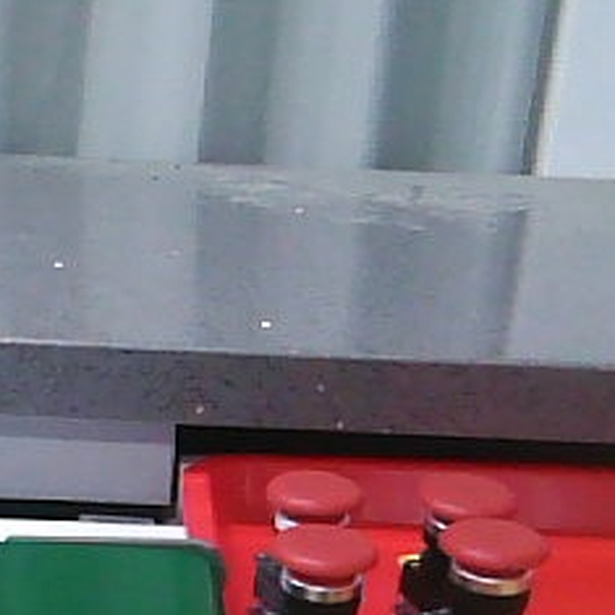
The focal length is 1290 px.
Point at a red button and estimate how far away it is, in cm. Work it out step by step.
Location: (488, 545)
Opposite edges: (443, 548), (548, 548)
Size in the image = 548 - 443 = 105 px
Actual size: about 3.6 cm
Distance from the camera = focal length * actual size / size in the image = 1290 * 3.6 / 105 = 44.2 cm
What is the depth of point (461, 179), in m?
1.128
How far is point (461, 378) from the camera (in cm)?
61.0
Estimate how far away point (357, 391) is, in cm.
61.3
